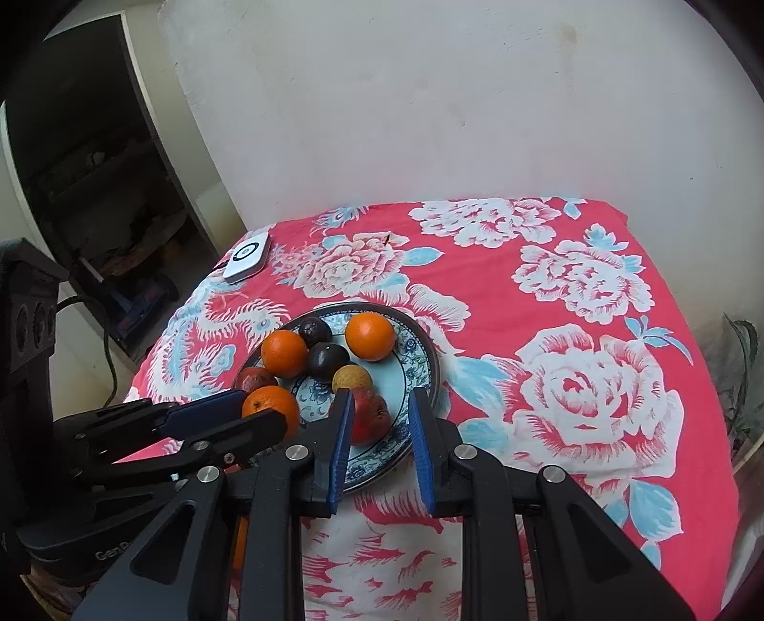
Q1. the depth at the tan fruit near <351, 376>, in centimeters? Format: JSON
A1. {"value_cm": 16.6}

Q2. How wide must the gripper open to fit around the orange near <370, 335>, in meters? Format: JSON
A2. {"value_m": 0.033}

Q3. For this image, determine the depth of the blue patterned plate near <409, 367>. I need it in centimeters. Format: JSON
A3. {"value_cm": 18.2}

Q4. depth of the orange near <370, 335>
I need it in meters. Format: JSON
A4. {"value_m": 0.180}

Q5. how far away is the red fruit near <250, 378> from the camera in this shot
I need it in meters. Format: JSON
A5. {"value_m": 0.172}

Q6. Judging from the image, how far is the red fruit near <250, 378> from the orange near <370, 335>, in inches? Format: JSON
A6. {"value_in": 3.2}

